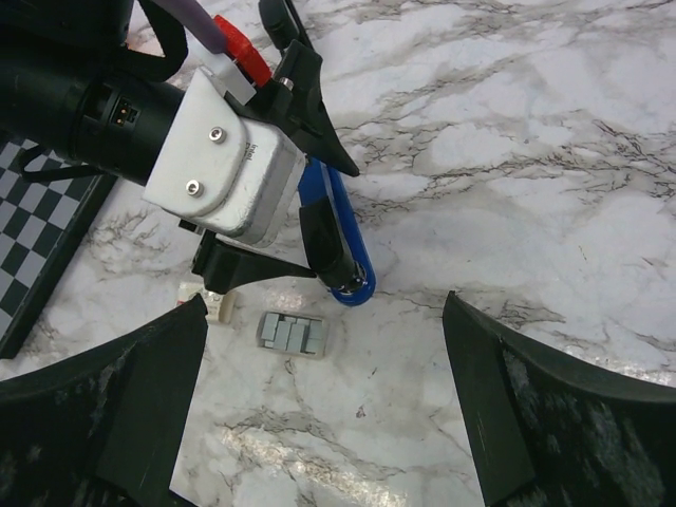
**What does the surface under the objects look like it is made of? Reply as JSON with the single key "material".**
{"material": "marble"}

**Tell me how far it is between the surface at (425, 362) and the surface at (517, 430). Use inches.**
8.4 in

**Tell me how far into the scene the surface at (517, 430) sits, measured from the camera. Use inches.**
3.5 in

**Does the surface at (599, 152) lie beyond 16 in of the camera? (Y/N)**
N

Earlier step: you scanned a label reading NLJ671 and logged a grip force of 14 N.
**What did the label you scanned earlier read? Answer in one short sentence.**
The label read NLJ671.

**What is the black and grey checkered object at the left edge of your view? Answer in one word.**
Board

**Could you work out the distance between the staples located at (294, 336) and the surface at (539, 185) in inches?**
8.6 in

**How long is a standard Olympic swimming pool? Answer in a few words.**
50 metres long

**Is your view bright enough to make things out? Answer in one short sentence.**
Yes, the scene is well lit and easy to make out.

